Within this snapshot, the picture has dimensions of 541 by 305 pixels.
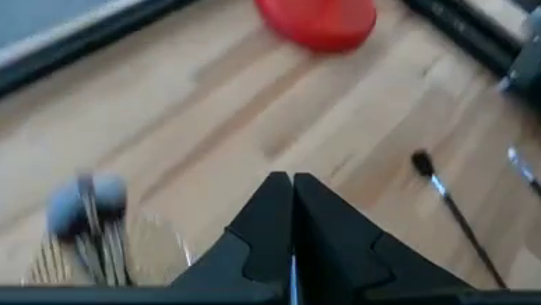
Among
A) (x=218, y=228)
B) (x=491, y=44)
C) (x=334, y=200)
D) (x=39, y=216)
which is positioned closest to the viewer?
(x=334, y=200)

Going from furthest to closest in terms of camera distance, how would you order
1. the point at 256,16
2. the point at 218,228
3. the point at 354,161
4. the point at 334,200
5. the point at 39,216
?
the point at 256,16 → the point at 354,161 → the point at 218,228 → the point at 39,216 → the point at 334,200

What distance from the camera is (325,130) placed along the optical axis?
0.45 metres

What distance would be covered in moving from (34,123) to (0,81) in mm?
43

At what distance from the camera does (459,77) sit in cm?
55.4

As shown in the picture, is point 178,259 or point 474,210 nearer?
point 178,259

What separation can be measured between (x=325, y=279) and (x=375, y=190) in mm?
363

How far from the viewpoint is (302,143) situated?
1.413 feet

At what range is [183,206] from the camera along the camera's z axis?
1.189 feet

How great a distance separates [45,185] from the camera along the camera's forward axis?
1.102ft

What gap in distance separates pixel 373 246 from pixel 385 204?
1.200 ft

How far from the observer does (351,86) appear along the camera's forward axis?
490 mm

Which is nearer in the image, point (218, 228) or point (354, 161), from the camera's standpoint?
point (218, 228)

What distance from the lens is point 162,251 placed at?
1.116ft

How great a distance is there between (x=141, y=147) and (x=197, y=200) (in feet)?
0.21

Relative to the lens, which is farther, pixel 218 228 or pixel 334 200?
pixel 218 228

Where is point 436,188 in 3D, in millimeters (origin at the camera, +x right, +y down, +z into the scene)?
(163, 34, 453)

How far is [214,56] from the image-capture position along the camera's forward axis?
451 millimetres

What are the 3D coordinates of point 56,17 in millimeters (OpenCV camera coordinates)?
(-708, -446, 1442)

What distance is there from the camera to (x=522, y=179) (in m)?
0.50

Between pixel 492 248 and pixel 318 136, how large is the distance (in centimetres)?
19.4

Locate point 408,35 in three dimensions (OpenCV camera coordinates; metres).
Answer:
(0.174, -0.148, 0.567)

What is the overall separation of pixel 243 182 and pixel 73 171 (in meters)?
0.14
